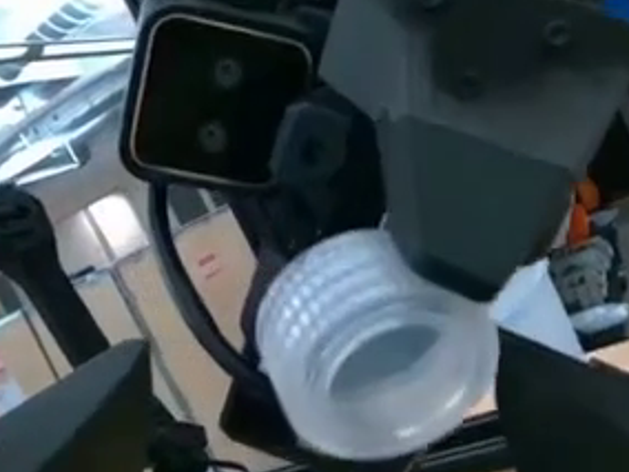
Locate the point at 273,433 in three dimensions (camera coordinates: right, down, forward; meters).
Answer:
(-0.012, 0.057, 0.205)

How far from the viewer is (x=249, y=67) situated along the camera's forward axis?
7.45 inches

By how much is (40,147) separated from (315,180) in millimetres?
4619

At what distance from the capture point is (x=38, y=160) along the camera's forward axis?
440.2 cm

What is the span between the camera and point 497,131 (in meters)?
0.131

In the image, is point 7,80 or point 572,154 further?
point 7,80

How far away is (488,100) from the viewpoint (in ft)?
0.454

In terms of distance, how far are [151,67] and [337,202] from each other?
0.059 meters

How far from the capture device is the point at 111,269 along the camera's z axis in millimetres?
2327

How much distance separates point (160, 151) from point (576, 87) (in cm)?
10.5

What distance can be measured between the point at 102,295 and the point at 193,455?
1670 mm

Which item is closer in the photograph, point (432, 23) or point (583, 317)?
point (432, 23)

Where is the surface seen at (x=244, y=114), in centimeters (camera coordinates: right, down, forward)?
(-1.9, -3.3, 19.3)

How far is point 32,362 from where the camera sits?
2427 millimetres

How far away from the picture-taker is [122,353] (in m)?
0.097

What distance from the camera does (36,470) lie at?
0.209ft

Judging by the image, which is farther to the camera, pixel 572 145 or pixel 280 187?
pixel 280 187
